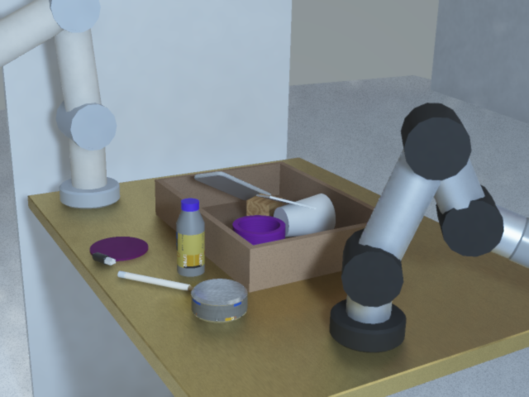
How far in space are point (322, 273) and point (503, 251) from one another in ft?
1.10

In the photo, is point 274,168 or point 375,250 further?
point 274,168

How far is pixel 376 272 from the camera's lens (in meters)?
0.98

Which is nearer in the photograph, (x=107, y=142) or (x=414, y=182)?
(x=414, y=182)

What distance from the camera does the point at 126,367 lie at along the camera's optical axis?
1952 mm

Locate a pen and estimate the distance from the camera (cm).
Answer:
(154, 280), 119.1 cm

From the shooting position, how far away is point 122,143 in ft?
5.77

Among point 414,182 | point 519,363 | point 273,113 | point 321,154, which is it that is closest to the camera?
point 414,182

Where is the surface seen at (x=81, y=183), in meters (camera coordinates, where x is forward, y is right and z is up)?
(1.531, -0.382, 0.032)

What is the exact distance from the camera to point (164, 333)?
1048 mm

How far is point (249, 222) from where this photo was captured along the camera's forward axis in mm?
1357

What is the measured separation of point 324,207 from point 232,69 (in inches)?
24.49

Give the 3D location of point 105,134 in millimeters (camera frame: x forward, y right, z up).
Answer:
(1499, -325, 131)

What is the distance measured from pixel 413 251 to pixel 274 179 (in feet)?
1.27

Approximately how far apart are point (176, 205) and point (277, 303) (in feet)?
1.15

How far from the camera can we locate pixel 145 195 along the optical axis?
1612 mm

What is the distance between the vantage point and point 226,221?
1.47 meters

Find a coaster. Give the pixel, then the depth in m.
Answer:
(121, 247), 1.327 m

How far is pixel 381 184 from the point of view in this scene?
3.97 m
